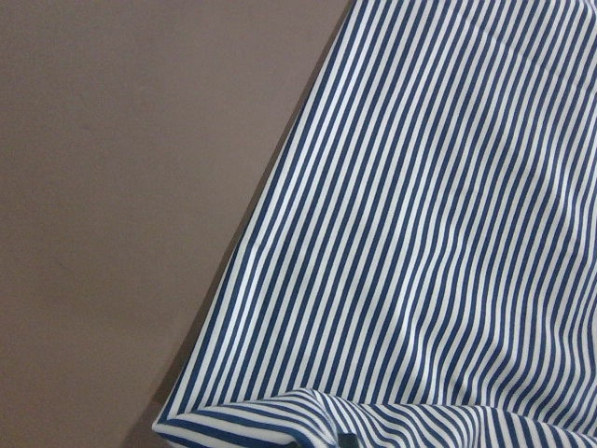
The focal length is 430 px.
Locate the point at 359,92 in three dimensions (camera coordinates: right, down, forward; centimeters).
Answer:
(3.5, -7.7, 25.2)

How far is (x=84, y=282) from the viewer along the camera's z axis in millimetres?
209

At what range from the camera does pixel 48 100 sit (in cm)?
21.5

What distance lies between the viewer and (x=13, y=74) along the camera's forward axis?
8.43 inches

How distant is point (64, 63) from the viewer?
0.714 feet

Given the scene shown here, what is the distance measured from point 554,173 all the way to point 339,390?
0.193 m

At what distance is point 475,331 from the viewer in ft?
0.844

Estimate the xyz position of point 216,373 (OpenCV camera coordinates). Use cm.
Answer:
(-4.1, 7.4, 21.8)

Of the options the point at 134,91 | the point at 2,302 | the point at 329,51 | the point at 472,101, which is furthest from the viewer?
the point at 472,101

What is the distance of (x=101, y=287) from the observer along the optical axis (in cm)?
21.1

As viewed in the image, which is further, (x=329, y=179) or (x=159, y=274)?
(x=329, y=179)

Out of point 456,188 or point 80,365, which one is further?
point 456,188

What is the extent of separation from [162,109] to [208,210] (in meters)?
0.058

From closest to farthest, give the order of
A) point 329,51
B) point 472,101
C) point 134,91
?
point 134,91 < point 329,51 < point 472,101

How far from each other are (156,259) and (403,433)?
0.494 feet

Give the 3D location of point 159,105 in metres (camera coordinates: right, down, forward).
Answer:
(-0.073, -0.063, 0.227)

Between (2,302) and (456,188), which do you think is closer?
(2,302)

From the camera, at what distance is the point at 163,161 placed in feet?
0.734

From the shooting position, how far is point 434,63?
0.267 metres

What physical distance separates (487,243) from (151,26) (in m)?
0.230

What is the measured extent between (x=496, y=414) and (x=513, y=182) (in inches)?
5.45

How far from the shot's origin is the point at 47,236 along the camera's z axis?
20.8cm

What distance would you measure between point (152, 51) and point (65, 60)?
43 mm
